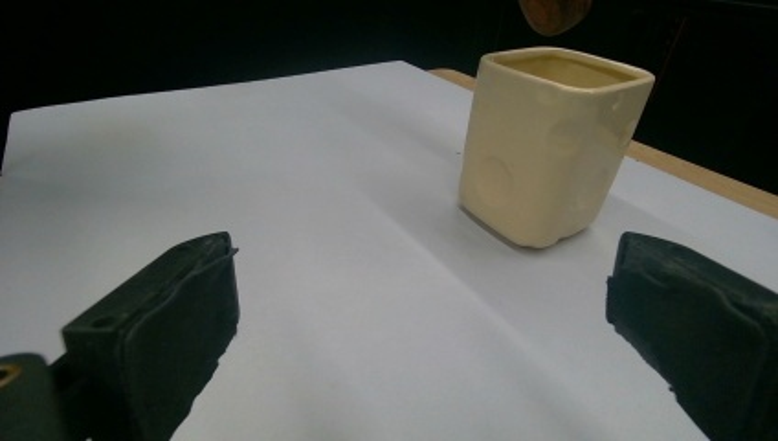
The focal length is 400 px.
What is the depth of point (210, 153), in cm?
35.6
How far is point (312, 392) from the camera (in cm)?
17.9
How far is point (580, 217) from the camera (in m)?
0.262
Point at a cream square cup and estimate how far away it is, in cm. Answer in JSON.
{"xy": [560, 98], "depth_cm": 20.4}
